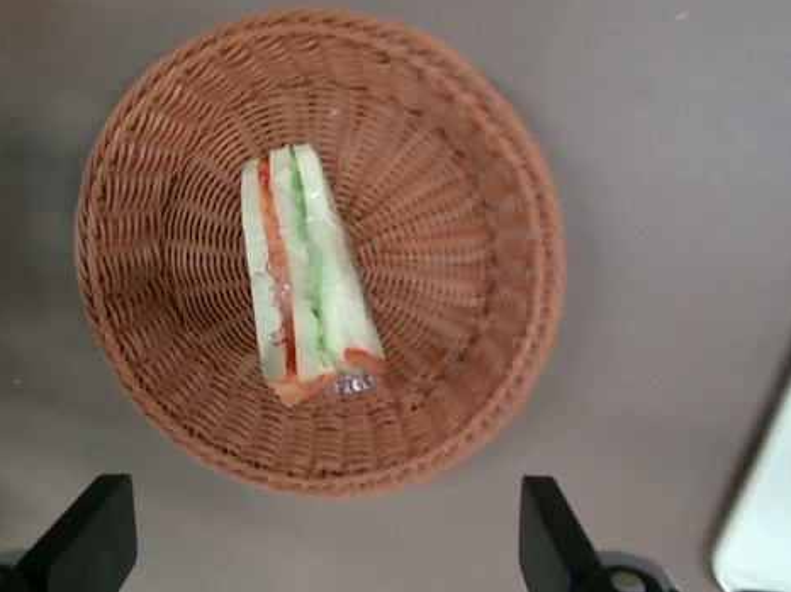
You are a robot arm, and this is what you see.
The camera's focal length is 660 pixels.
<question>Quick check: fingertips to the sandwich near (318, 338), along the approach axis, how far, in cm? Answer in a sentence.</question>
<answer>The gripper's remaining advance to be level with the sandwich near (318, 338) is 17.0 centimetres.</answer>
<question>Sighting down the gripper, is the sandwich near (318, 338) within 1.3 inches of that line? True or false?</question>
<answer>True.</answer>
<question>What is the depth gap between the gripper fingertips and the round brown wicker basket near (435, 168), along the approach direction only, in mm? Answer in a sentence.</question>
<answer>Along the gripper's pointing direction, the round brown wicker basket near (435, 168) lies ahead of the fingertips by 253 millimetres.</answer>
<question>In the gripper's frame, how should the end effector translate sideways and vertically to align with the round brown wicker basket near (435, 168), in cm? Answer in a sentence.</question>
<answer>The in-plane displacement from the gripper axis to the round brown wicker basket near (435, 168) amounts to 4.6 centimetres to the right and 7.6 centimetres up.</answer>
